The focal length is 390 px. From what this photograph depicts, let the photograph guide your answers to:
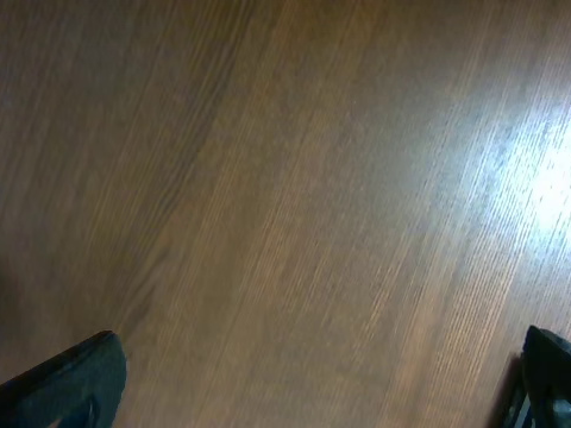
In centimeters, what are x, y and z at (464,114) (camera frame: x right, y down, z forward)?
(15.4, -8.5, 32.1)

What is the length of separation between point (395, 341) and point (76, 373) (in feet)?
0.97

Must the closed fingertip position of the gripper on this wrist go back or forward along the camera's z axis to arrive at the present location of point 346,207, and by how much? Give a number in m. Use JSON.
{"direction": "forward", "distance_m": 0.234}

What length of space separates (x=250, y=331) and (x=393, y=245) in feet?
0.47

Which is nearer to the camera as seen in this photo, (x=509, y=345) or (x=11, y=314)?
(x=509, y=345)

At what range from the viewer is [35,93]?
34.7 centimetres

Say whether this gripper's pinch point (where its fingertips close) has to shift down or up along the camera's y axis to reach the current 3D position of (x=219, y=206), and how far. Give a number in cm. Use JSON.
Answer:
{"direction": "up", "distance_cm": 4.1}

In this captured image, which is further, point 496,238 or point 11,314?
point 11,314

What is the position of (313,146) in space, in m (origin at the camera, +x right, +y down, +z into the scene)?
(0.025, -0.058, 0.330)

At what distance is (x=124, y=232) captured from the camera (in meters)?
0.34

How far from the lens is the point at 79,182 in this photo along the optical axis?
1.133 feet

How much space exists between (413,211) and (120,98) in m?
0.27

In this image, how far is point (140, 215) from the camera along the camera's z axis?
0.34m

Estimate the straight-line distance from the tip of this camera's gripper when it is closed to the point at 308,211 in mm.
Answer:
240

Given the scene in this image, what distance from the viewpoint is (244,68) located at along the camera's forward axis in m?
0.33

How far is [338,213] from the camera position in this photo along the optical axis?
0.33m

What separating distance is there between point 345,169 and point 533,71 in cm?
18.3

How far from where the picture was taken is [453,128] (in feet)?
1.06

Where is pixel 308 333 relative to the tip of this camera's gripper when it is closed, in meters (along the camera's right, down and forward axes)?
(0.015, 0.069, 0.238)

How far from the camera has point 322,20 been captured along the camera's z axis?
1.077 feet

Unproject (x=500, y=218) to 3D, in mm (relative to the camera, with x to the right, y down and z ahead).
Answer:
(185, 4, 320)

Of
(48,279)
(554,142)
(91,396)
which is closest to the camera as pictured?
(91,396)

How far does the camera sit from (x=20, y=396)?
2.58 inches

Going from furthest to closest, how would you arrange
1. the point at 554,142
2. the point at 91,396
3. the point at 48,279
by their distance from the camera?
the point at 48,279 → the point at 554,142 → the point at 91,396

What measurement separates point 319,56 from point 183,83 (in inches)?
4.69

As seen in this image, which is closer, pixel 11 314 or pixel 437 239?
pixel 437 239

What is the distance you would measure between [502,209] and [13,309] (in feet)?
1.43
